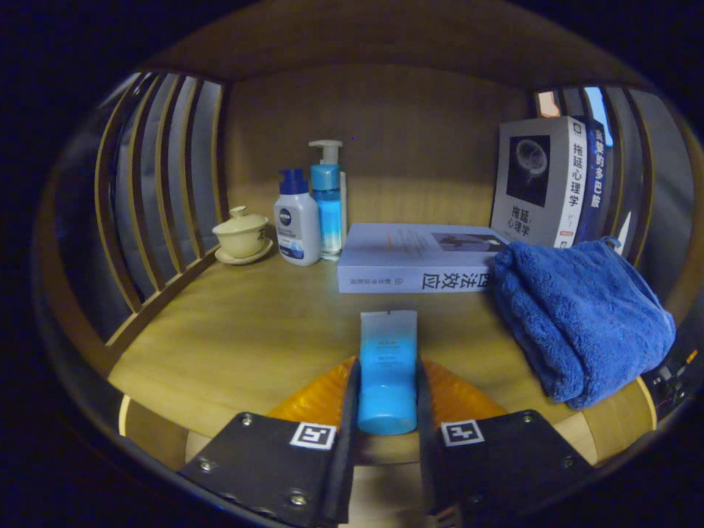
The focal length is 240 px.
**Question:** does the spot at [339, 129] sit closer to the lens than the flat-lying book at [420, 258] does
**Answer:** no

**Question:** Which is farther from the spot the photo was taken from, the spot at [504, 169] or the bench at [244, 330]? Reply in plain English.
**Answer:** Comparing the bench at [244, 330] and the spot at [504, 169], the more distant object is the spot at [504, 169].

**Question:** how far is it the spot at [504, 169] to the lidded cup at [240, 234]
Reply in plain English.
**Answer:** The distance separating the spot at [504, 169] and the lidded cup at [240, 234] is roughly 15.5 inches.

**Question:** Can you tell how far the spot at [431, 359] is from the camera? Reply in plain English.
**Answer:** The spot at [431, 359] sits 6.0 inches from the camera.

